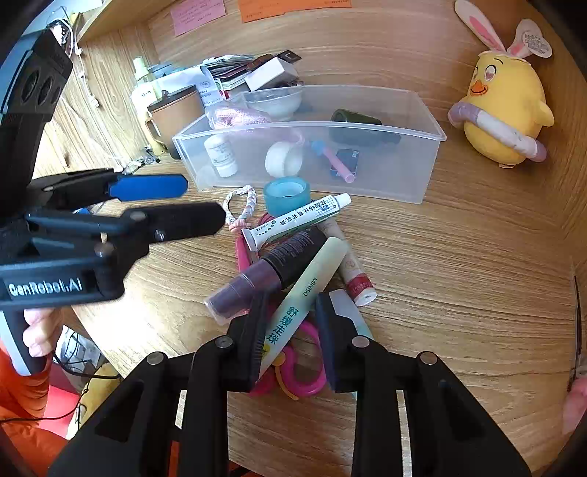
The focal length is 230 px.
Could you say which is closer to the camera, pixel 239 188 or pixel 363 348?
pixel 363 348

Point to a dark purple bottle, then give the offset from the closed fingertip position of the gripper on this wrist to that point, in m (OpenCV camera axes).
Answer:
[264,279], offset (-0.015, -0.016, 0.001)

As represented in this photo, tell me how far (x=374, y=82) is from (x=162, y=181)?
381 millimetres

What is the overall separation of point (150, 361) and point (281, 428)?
84 mm

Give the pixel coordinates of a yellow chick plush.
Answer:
(506, 110)

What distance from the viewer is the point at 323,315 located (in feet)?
0.324

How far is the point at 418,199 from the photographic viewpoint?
7.13 inches

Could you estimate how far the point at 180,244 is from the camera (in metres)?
0.206

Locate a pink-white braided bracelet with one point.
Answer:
(242, 204)

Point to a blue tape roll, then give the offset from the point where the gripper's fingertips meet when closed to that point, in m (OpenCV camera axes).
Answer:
(286,193), offset (-0.003, -0.080, 0.060)

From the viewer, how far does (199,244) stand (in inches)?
7.88

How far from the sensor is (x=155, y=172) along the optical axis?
1.113 feet

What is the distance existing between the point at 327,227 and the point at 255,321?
0.320 feet

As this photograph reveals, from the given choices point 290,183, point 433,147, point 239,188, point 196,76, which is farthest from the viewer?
point 196,76

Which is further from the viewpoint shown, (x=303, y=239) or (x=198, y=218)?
(x=303, y=239)

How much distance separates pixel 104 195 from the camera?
113mm

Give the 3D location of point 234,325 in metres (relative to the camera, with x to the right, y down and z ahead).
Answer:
(-0.023, 0.034, 0.090)

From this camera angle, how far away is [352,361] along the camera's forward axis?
0.234 feet

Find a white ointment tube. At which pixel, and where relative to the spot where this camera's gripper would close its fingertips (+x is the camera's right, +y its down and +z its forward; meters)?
[297,218], offset (0.005, -0.055, 0.032)

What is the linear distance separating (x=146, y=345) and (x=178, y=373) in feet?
0.367

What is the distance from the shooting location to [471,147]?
0.242 m

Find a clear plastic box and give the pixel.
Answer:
(312, 127)

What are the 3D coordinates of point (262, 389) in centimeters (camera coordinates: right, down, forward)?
(-1.5, 8.4, 11.1)
